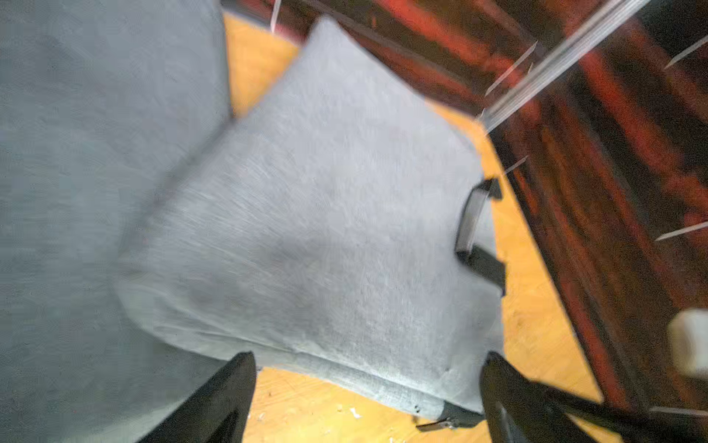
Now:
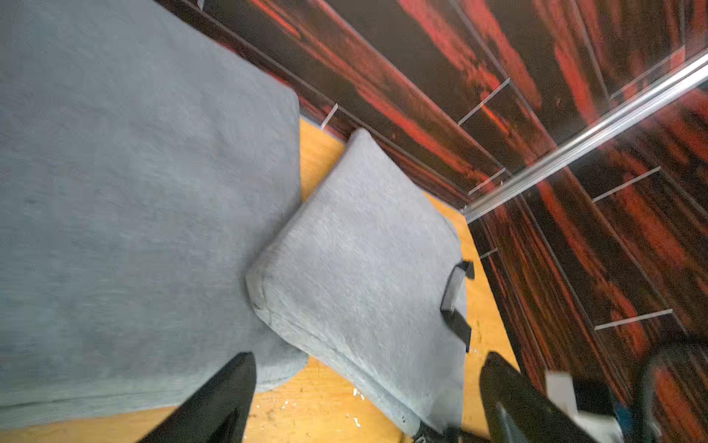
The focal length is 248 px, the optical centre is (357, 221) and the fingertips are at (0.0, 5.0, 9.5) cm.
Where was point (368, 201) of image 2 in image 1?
[335, 121]
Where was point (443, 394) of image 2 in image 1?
[473, 361]
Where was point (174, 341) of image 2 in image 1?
out of view
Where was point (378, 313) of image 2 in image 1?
[361, 280]
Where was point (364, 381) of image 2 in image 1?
[348, 379]
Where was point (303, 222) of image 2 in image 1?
[214, 167]
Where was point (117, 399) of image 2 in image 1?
out of view
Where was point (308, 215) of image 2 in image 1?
[225, 155]
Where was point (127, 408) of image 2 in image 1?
out of view
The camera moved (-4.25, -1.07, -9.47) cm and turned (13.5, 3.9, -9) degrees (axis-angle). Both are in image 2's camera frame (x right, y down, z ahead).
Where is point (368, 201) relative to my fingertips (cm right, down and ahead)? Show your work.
Match in image 1: (335, 121)
Lens distortion: small
With the camera's turn undone = (335, 121) rotated by (-13.5, -3.9, 9) degrees = (330, 180)
Disparity in x = 330 - 368 = -38 px
Pixels from centre = 330 - 357 = -27 px
Depth = (focal length * move right - pixels from centre * move ahead) / disparity = (248 * (-4.25) - (-27) * (-9.47)) / (-38) = (-1054 - 255.69) / (-38) = -1309.69 / (-38) = 34.5 cm
Right of the camera: about 1.5 cm
Down from the camera: about -2.6 cm
Offset = (right, down, depth) - fingertips = (1.5, -2.6, 34.5) - (0.0, 5.0, 9.5) = (1.5, -7.6, 25.0) cm
Between the fingers? no
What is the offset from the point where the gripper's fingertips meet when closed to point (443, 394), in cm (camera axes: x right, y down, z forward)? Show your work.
Match in image 1: (473, 361)
Lens distortion: small
With the camera's turn undone = (473, 361) rotated by (-13.5, -3.9, 9) degrees = (441, 465)
Disparity in y = 465 - 394 = 71 px
Pixels from centre = 465 - 221 = 244 px
Depth = (focal length * move down - pixels from centre * move ahead) / disparity = (248 * (-1.07) - 244 * (-9.47)) / 71 = (-265.36 - (-2310.68)) / 71 = 2045.32 / 71 = 28.8 cm
Right of the camera: about 9.9 cm
Down from the camera: about 18.9 cm
Offset = (right, down, depth) - fingertips = (9.9, 18.9, 28.8) - (0.0, 5.0, 9.5) = (9.9, 13.9, 19.3) cm
Between the fingers? no
